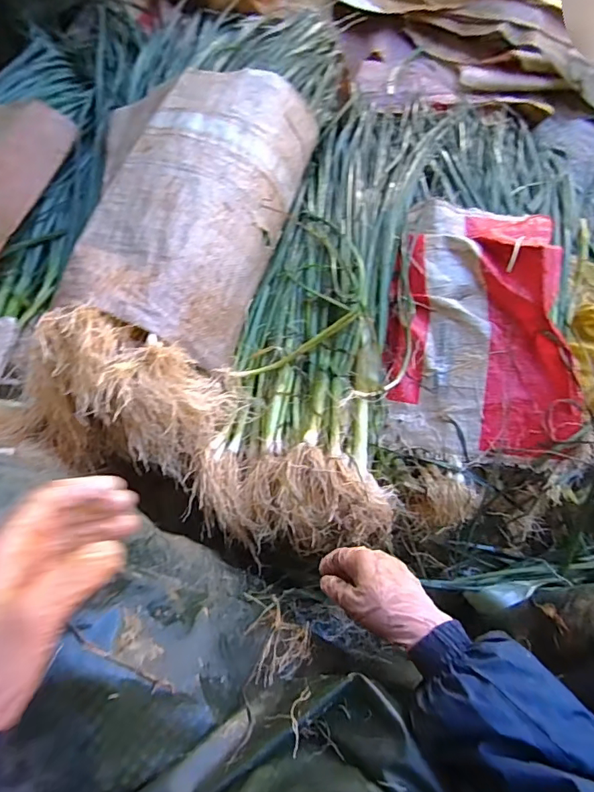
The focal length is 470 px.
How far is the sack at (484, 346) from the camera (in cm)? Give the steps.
Edge pixels: (443, 200), (443, 460)
Physical size ≈ 35.2 cm
Size in pixels = 460 - 200 = 260 px
Depth = focal length * physical size / size in pixels = 470 * 35.2 / 260 = 63.6 cm
